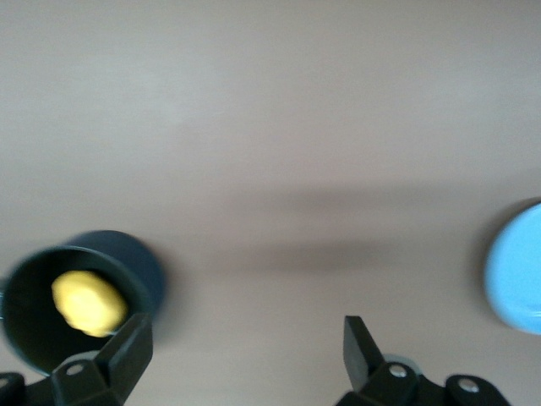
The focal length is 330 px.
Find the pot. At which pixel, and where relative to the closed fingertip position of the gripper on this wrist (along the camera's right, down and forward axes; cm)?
[144,263], offset (-14.5, 1.2, 23.3)

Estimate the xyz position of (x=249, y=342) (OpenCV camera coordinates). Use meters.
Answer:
(-0.032, 0.196, 0.462)

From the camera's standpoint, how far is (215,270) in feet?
1.442

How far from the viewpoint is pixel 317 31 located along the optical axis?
385 millimetres

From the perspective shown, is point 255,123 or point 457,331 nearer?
point 255,123

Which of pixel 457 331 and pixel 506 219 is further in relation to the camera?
pixel 457 331

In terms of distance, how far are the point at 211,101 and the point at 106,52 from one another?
0.136 meters

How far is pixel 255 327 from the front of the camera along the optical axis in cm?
45.8

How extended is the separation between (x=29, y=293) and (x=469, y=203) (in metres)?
0.556

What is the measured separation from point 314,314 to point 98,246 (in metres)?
0.291

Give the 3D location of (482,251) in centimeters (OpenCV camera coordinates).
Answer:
(28.8, 6.5, 44.6)

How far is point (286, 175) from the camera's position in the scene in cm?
41.8

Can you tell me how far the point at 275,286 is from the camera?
44.7 cm

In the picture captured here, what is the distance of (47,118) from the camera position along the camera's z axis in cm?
39.6

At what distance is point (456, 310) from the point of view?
1.514ft

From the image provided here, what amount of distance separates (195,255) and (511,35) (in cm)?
47.8

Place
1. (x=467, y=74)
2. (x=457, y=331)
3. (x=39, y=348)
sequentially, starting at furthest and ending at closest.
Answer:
(x=457, y=331)
(x=467, y=74)
(x=39, y=348)

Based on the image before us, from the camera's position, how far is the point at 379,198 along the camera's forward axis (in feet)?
1.400
